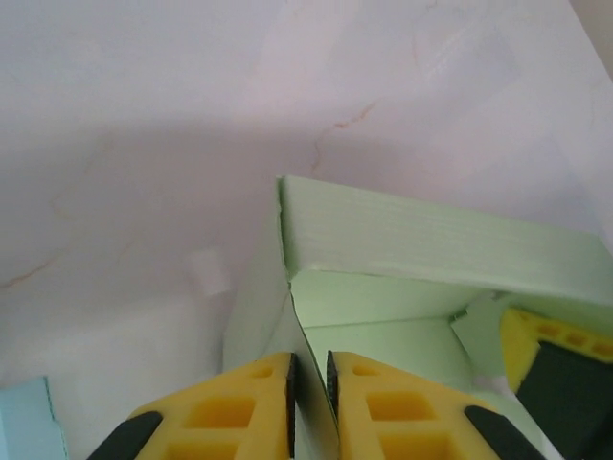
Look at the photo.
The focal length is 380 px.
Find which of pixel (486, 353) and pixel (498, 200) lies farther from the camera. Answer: pixel (498, 200)
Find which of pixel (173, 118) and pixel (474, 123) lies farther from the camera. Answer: pixel (474, 123)
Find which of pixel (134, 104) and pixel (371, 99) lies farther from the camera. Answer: pixel (371, 99)
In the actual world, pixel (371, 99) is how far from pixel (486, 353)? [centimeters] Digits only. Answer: 19.1
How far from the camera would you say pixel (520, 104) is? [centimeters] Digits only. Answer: 36.9
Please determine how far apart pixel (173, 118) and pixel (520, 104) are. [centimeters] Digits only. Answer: 33.3
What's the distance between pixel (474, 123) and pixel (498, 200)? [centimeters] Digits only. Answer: 7.3
